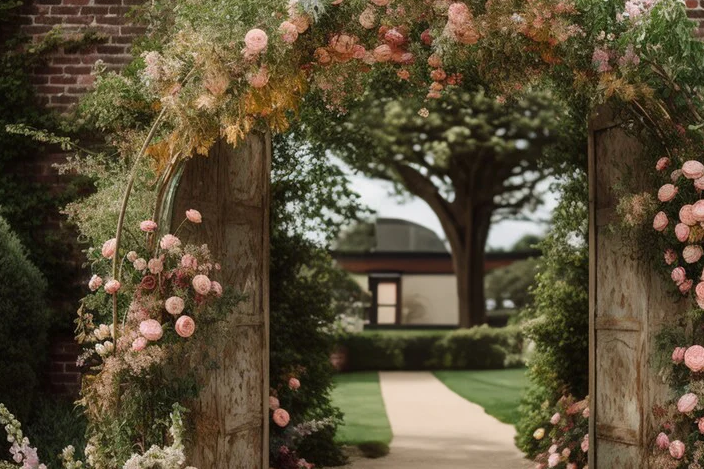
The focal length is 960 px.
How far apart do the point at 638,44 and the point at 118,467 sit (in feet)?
11.6

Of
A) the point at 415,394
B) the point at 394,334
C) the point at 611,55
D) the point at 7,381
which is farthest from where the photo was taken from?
the point at 394,334

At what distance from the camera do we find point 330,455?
28.5 feet

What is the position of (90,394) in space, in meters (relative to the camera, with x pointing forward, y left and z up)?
(5.25, 1.40, -0.86)

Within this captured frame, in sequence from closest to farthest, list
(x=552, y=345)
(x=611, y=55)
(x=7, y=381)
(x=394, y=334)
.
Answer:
(x=611, y=55)
(x=7, y=381)
(x=552, y=345)
(x=394, y=334)

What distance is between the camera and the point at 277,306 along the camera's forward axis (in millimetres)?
7990

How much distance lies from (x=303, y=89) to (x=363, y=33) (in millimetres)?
434

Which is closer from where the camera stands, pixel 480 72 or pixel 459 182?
pixel 480 72

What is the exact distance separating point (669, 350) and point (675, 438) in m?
0.49

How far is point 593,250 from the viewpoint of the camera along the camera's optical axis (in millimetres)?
5818

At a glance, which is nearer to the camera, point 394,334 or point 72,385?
point 72,385

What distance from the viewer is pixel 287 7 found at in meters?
4.95

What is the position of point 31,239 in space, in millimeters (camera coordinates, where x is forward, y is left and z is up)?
(6990, 2264, -40)

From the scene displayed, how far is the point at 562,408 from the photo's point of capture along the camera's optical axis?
7749 mm

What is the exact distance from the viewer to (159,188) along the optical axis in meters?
5.30

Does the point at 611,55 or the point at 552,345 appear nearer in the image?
the point at 611,55

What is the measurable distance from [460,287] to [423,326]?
28.5 feet

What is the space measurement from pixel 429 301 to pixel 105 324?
26470mm

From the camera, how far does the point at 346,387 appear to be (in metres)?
16.9

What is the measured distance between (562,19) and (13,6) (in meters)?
4.19

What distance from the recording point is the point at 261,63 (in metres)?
4.95

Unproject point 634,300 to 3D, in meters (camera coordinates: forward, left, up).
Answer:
(5.50, -1.65, -0.39)

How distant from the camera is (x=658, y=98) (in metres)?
5.08
